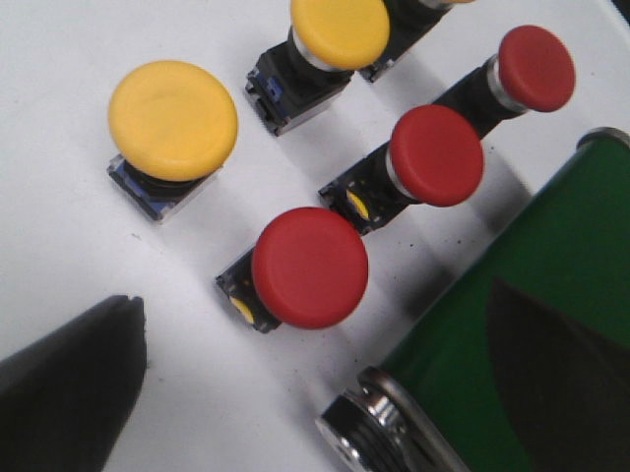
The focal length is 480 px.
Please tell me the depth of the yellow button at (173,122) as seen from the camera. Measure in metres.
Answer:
About 0.148 metres
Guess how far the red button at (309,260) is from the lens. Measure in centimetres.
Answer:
About 15.5 centimetres
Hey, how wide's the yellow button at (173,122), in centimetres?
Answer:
About 3.7 centimetres
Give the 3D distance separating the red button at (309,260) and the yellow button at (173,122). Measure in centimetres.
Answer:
About 6.0 centimetres
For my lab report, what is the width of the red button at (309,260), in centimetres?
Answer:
About 3.8 centimetres
